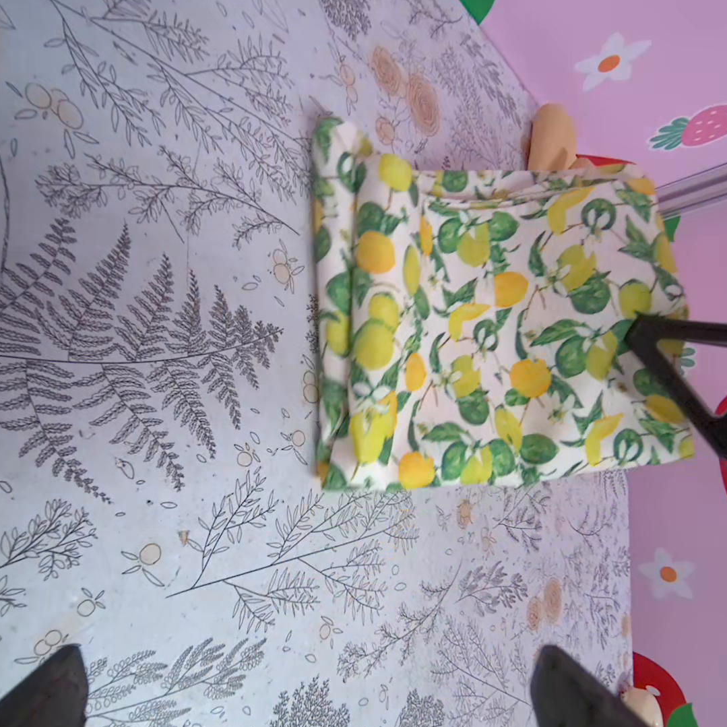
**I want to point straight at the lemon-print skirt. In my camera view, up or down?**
Up

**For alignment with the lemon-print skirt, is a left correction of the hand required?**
No

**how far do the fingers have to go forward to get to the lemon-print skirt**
Approximately 194 millimeters

